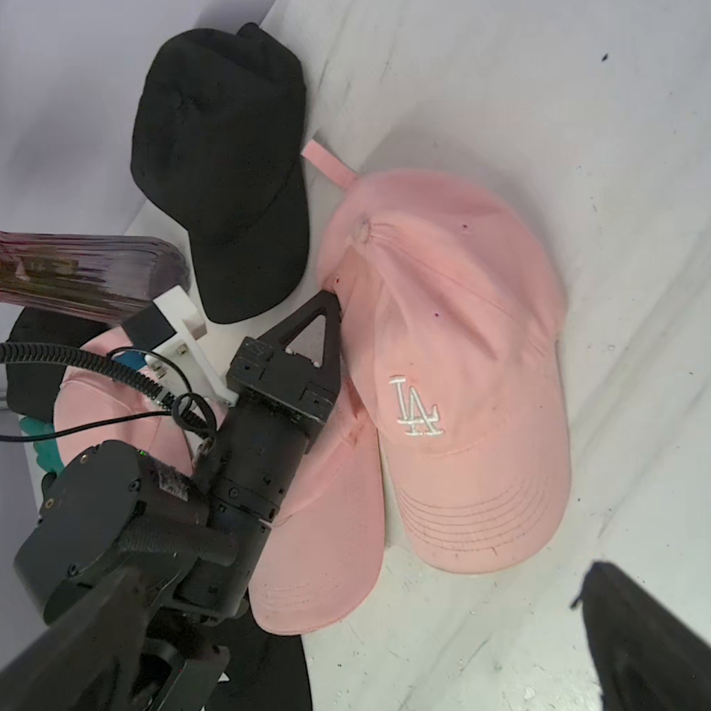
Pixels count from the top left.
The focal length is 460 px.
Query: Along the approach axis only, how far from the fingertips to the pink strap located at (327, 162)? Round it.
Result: 39 cm.
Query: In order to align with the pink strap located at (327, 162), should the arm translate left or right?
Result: Left.
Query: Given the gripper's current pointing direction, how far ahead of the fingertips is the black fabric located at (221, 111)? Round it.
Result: 37 cm.
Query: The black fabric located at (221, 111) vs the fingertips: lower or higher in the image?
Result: Higher.
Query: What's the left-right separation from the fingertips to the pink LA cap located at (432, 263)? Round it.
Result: 4 cm right.
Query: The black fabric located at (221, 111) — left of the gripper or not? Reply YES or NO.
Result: YES.
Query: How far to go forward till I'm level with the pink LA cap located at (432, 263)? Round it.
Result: 21 cm.
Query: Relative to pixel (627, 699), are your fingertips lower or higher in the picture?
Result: Higher.
